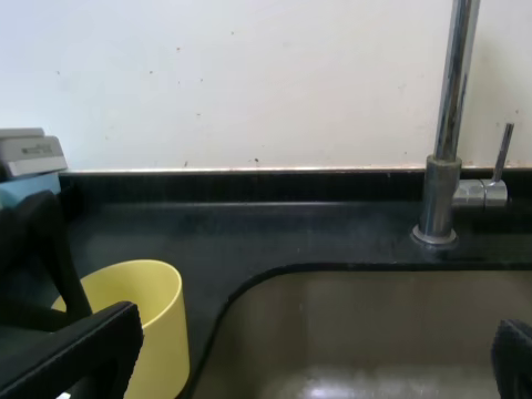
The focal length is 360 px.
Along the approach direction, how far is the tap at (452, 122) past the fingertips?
312mm
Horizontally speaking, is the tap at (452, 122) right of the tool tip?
yes
